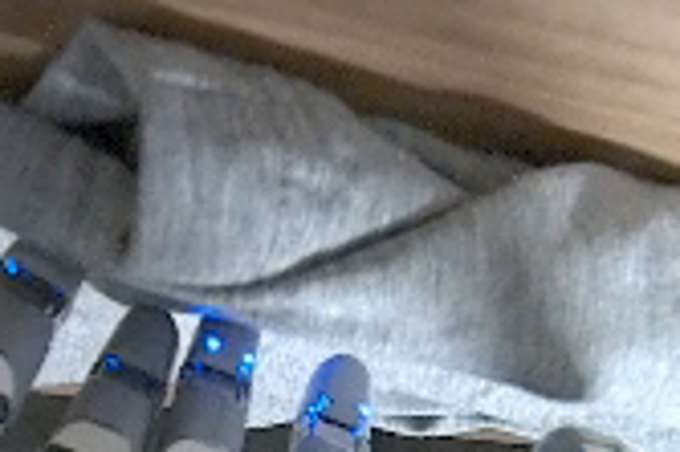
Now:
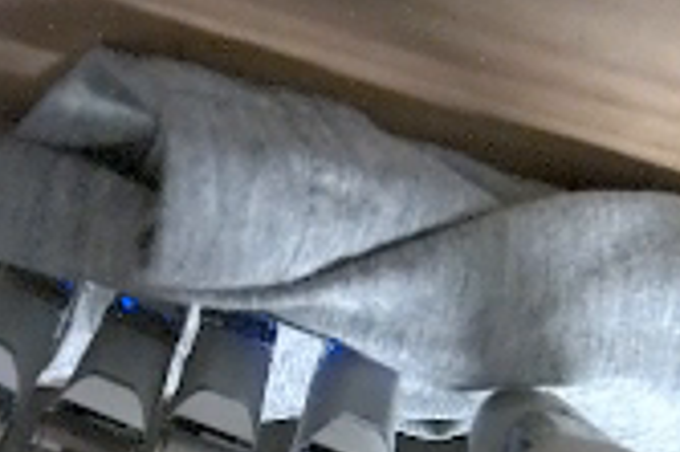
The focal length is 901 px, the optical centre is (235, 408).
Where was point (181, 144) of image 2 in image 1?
moved
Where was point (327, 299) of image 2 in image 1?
moved
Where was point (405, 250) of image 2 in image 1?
moved
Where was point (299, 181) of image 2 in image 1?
moved
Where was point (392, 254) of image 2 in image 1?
moved
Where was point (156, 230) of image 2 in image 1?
moved
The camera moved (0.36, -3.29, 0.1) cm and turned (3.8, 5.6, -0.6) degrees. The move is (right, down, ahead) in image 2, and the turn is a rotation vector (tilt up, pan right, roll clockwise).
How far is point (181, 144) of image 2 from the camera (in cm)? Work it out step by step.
Match in image 1: it moved, so can't triangulate
Depth ≈ 10.5 cm
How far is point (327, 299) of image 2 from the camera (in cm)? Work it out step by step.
Match in image 1: it moved, so can't triangulate
Depth ≈ 11.6 cm
